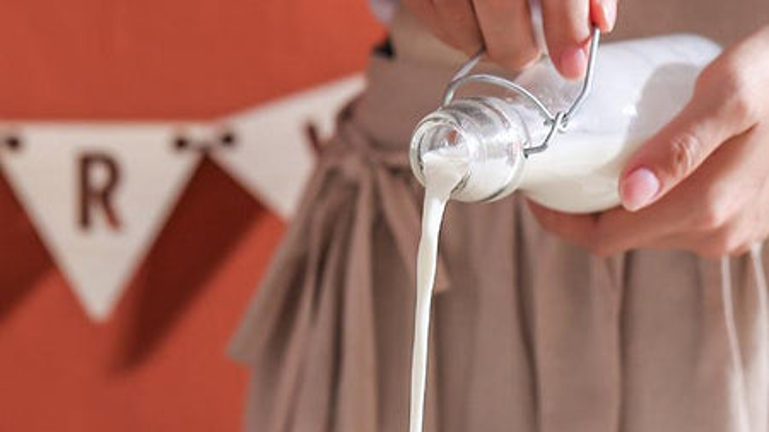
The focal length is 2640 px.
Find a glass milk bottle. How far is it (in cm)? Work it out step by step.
Position in the image: (561, 123)
Opposite edges: (414, 171), (718, 52)
Size in the image = sqrt((718 - 414)^2 + (171 - 52)^2) = 326 px
Actual size ≈ 12.5 cm
Depth = focal length * actual size / size in the image = 2640 * 12.5 / 326 = 101.2 cm
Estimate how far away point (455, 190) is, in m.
0.94
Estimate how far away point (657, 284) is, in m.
1.29
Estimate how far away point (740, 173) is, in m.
1.13
